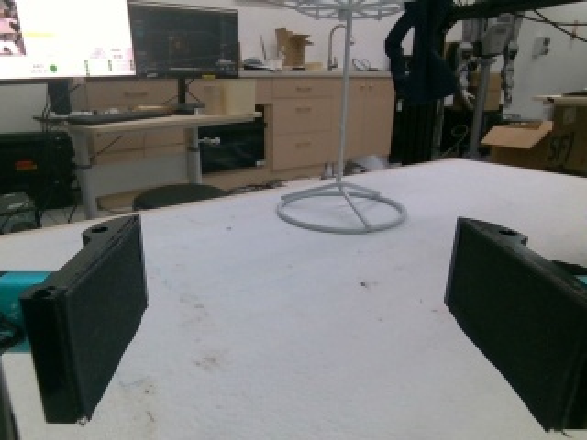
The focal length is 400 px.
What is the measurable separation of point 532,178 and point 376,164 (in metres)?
2.284

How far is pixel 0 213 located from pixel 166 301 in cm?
141.6

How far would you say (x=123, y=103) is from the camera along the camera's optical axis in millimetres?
1831

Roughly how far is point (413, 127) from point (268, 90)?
2.997 ft

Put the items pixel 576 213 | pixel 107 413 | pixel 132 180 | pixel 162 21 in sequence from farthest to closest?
pixel 132 180 → pixel 162 21 → pixel 576 213 → pixel 107 413

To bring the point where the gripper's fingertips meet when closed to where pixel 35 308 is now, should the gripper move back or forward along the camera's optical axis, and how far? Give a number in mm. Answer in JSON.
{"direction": "back", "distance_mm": 58}

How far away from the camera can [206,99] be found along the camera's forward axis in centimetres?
187.7

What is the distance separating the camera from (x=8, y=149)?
74.79 inches

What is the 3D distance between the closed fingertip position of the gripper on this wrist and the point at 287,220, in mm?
345

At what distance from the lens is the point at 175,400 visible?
181mm

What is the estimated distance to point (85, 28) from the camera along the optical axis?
1.429 metres

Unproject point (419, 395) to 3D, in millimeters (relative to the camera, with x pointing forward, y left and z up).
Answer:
(195, -59, -84)

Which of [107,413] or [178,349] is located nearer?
[107,413]

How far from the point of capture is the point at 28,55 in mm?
1340

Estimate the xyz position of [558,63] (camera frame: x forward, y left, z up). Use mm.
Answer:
(3577, -2237, 1333)

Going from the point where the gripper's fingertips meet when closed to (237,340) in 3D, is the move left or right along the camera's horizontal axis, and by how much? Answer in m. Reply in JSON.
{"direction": "left", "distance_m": 0.032}

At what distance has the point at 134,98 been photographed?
1860 mm

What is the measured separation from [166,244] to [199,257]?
0.050m

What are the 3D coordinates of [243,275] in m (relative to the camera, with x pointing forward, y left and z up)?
(0.318, 0.041, -0.045)

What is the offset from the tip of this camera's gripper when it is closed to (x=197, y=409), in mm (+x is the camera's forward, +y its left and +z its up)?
(62, 43, -78)

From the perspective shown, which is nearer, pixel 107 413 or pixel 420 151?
pixel 107 413

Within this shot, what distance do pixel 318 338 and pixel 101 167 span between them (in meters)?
1.792

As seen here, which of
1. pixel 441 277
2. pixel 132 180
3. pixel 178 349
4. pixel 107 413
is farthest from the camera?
pixel 132 180

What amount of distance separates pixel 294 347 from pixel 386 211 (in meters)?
0.317

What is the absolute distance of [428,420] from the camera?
179 mm

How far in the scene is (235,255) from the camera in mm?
358

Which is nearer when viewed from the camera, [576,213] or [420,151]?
[576,213]
